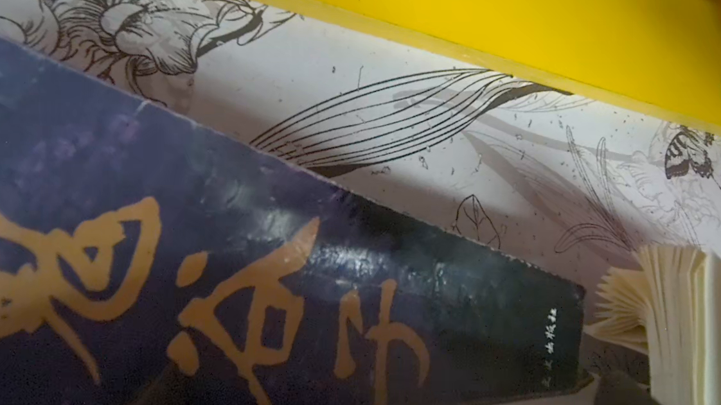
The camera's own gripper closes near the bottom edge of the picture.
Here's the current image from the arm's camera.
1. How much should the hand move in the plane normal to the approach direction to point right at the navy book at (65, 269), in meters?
left by 0.064 / up by 0.028
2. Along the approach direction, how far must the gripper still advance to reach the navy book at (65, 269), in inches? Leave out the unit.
0.3
